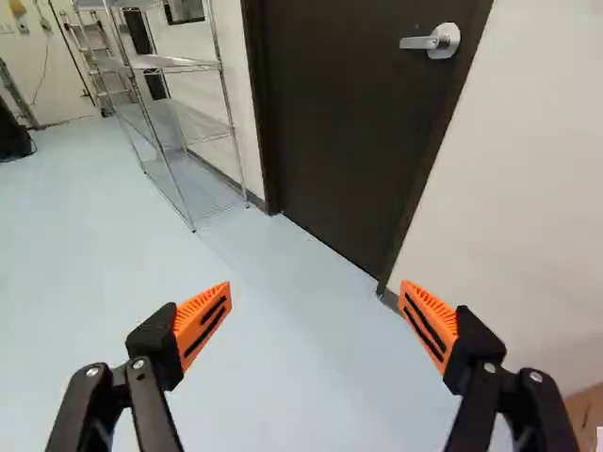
- how far the spot at pixel (x=535, y=120) from the spot at pixel (x=222, y=173)
(Unit: cm) Round it. Say it as you would aloud.
- one hundred seventy-seven centimetres
- What's the distance to the spot at pixel (x=285, y=441) from the camera position, in cm? Round it. Say it as you would aloud.
- sixty-seven centimetres
- Depth check: is the spot at pixel (x=376, y=234) in front of the spot at pixel (x=177, y=36) from the camera's point of view? (yes/no)
- yes
- Of the spot at pixel (x=124, y=357) and the spot at pixel (x=138, y=235), which lies nearer to the camera?
- the spot at pixel (x=124, y=357)
- Give me the range from the camera to the spot at pixel (x=535, y=120). (Unit: cm) Round it. Say it as you would aloud.
- forty-five centimetres
- Give me the range from the camera to the spot at pixel (x=222, y=173). (Unit: cm) Round it. Say it as you would aloud.
- one hundred seventy-seven centimetres
